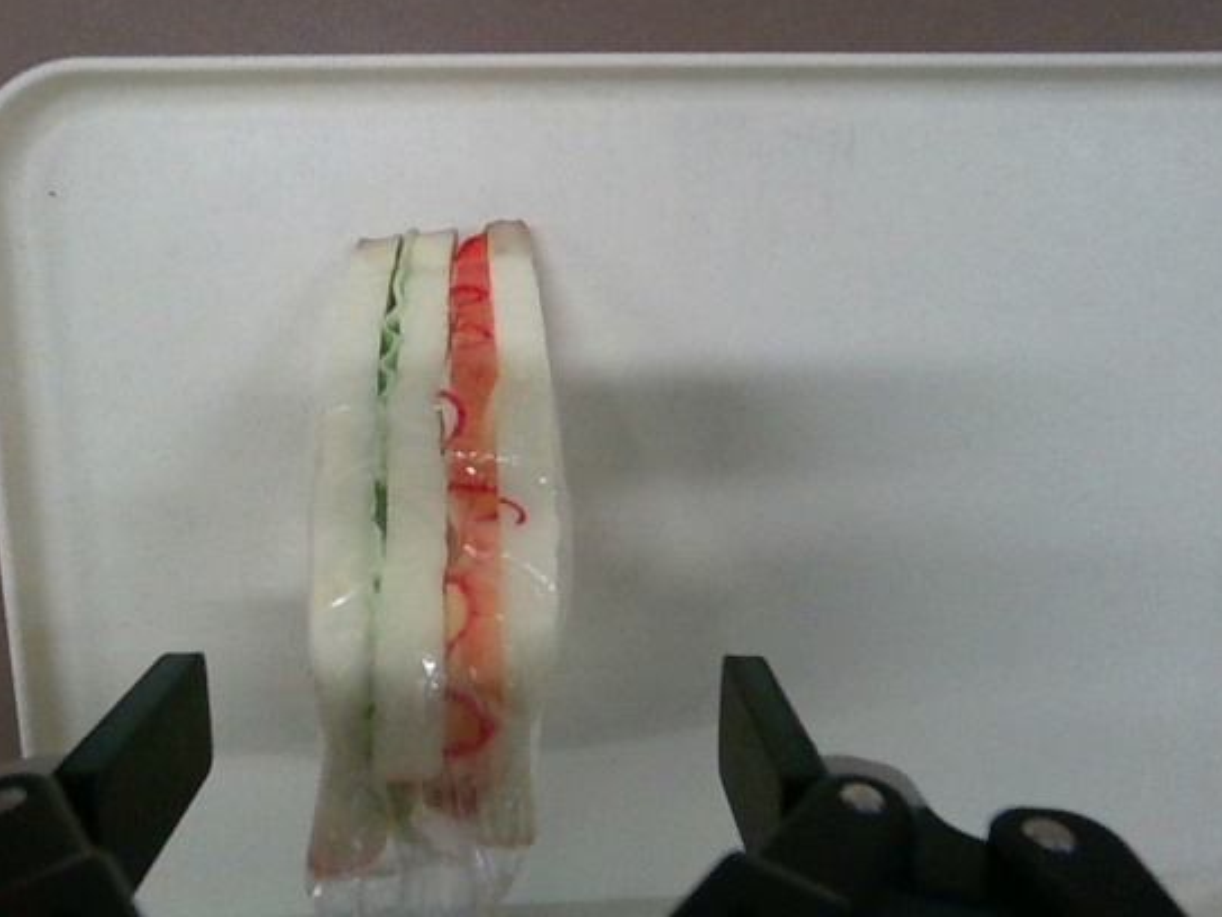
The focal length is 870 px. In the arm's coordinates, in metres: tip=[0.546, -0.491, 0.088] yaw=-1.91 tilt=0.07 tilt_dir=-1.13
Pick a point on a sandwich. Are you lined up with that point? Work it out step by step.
Sandwich: pixel (443, 558)
Going straight down, the gripper lands at: (471, 668)
Gap right in the picture ≈ -0.005 m
Gap up in the picture ≈ 0.020 m
Picture right, in the arm's axes = (cos(yaw), sin(yaw)) = (cos(-1.91), sin(-1.91)) = (-0.333, -0.943)
Picture up, in the arm's axes = (-sin(yaw), cos(yaw)) = (0.943, -0.333)
Move = gap right × picture right + gap up × picture up = -0.005 × (-0.333, -0.943) + 0.020 × (0.943, -0.333) = (0.021, -0.002) m
Goal = tip + move = (0.546, -0.491) + (0.021, -0.002) = (0.567, -0.493) m
Distance to move = √(0.021² + (-0.002)²) = 0.021 m
Lined up (within 0.02 m)? 0.021 ≥ 0.02, so no
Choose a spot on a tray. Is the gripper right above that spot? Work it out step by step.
Tray: pixel (890, 288)
Going straight down, the gripper lands at: (471, 668)
Gap right in the picture ≈ 0.117 m
Gap up in the picture ≈ 0.069 m
Picture right, in the arm's axes = (cos(yaw), sin(yaw)) = (cos(-1.91), sin(-1.91)) = (-0.333, -0.943)
Picture up, in the arm's axes = (-sin(yaw), cos(yaw)) = (0.943, -0.333)
Move = gap right × picture right + gap up × picture up = 0.117 × (-0.333, -0.943) + 0.069 × (0.943, -0.333) = (0.026, -0.133) m
Goal = tip + move = (0.546, -0.491) + (0.026, -0.133) = (0.572, -0.624) m
Distance to move = √(0.026² + (-0.133)²) = 0.136 m
Lined up (within 0.02 m)? 0.136 ≥ 0.02, so no
